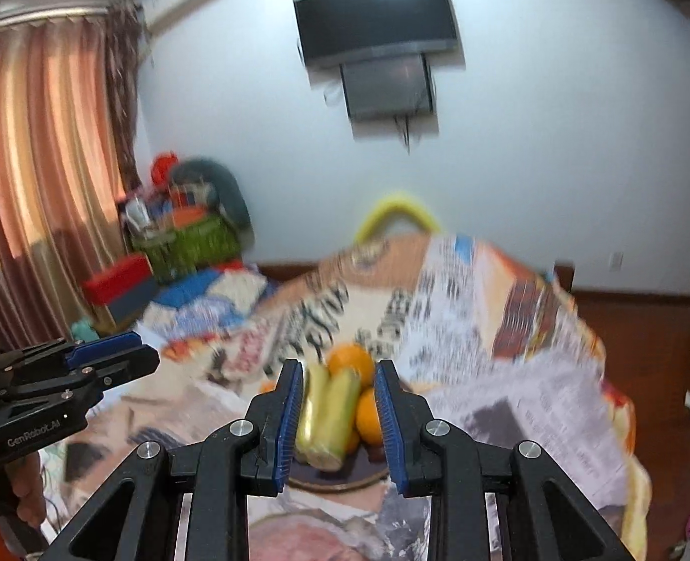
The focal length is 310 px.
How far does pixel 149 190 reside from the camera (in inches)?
66.47

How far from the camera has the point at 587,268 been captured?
4.266ft

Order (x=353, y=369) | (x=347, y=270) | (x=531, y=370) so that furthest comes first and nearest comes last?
(x=347, y=270) > (x=531, y=370) > (x=353, y=369)

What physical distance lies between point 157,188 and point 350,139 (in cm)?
126.7

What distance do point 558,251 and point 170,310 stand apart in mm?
1783

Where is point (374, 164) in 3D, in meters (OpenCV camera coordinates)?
(0.148, -0.572, 1.451)

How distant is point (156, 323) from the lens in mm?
929

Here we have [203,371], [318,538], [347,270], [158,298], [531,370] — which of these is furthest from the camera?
[158,298]

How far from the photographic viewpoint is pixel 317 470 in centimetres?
28.0

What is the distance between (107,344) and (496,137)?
1520 millimetres

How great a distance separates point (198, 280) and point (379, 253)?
771 millimetres

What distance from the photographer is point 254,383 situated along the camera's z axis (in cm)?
40.4

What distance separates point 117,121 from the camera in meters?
1.457

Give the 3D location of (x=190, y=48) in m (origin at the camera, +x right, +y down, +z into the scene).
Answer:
(-0.957, -1.493, 1.366)

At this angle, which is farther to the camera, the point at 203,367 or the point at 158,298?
the point at 158,298

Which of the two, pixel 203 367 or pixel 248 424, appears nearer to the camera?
pixel 248 424

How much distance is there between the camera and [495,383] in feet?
1.163

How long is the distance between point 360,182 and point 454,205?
48.2 cm

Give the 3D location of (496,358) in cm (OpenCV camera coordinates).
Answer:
(22.4, 11.3, 40.6)

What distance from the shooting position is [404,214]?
150.4 centimetres

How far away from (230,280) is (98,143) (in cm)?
146.6

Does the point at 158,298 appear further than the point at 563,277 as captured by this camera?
Yes

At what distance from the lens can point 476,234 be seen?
1.449m
